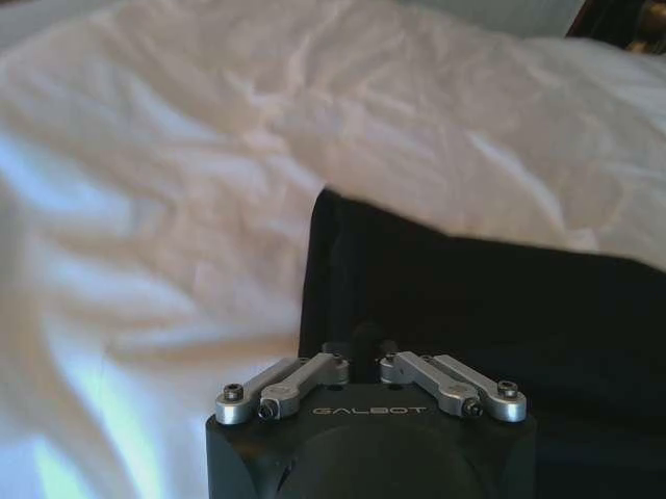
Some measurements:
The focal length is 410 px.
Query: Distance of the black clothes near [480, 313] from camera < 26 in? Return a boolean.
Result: true
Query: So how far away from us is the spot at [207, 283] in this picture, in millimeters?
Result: Estimated at 278 mm.
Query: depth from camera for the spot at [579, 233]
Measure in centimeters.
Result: It's roughly 45.6 cm from the lens.
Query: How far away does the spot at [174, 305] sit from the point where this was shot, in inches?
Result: About 10.2 in from the camera.
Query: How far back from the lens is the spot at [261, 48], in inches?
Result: Maybe 25.4 in.
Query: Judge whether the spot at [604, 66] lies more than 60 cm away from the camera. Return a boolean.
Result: true
